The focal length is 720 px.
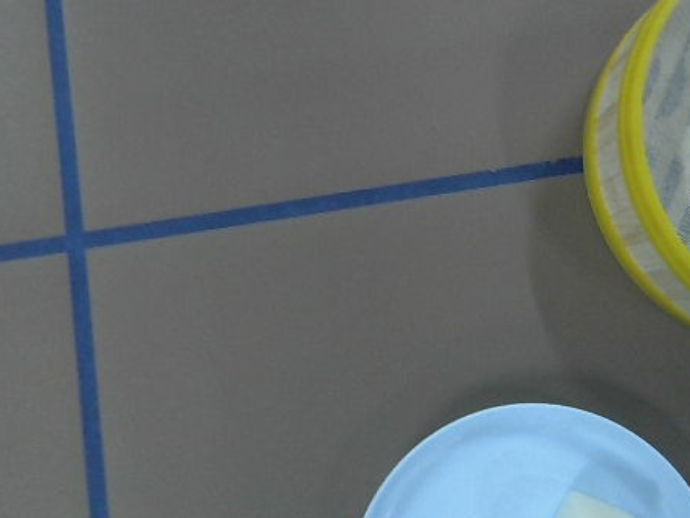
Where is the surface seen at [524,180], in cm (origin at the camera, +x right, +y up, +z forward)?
(9.9, 4.3, 39.3)

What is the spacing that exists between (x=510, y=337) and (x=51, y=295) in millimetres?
248

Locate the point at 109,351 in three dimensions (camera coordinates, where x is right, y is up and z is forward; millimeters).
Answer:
(-126, -49, 392)

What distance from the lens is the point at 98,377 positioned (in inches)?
15.38

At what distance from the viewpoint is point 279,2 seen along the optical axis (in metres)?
0.406

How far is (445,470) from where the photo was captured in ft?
1.237

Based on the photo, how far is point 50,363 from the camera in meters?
0.392

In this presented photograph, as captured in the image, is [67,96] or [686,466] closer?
[686,466]

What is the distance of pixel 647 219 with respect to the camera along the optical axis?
33.0 cm

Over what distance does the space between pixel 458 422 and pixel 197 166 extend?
19.5 cm

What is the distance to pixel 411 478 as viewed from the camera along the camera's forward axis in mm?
373

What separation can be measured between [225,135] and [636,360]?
0.254m

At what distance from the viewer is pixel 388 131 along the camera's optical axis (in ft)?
1.306

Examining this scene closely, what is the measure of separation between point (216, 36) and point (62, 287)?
16.3cm

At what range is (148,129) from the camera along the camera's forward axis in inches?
15.84

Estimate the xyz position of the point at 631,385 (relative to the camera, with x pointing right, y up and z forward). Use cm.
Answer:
(15.2, -6.7, 38.2)

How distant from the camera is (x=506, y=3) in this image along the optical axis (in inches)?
15.82

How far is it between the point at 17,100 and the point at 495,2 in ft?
0.901

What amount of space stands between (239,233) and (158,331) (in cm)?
6.7
